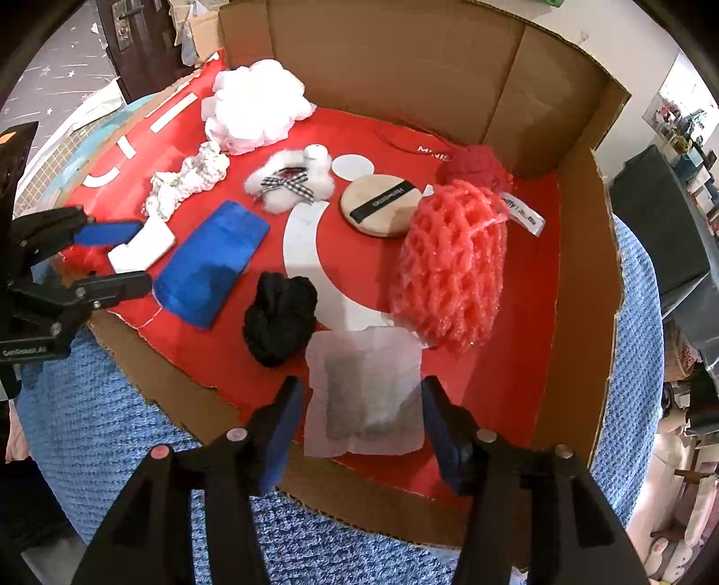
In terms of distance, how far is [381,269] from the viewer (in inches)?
6.09

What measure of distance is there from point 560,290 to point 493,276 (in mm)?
60

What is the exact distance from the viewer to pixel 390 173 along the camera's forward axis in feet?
0.605

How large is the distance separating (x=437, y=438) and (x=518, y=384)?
0.059 m

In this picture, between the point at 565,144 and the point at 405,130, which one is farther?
the point at 405,130

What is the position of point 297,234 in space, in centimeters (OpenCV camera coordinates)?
(-3.8, -4.7, 15.9)

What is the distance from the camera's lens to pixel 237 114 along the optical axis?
5.71 inches

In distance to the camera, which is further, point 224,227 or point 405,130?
point 405,130

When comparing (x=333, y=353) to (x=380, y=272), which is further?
(x=380, y=272)

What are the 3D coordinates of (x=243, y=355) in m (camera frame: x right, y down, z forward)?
(-0.061, 0.022, 0.133)

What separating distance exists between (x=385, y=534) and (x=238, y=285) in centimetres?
14.2

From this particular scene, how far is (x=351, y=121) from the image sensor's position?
206 mm

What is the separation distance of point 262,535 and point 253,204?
20.2 cm

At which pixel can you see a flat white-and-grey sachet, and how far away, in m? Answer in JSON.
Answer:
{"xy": [366, 392], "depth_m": 0.118}

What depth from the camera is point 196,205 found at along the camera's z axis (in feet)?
0.551

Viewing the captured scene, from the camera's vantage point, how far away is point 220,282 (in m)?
0.138

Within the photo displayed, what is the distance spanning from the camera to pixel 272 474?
69mm

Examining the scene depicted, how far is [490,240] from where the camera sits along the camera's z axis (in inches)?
4.09
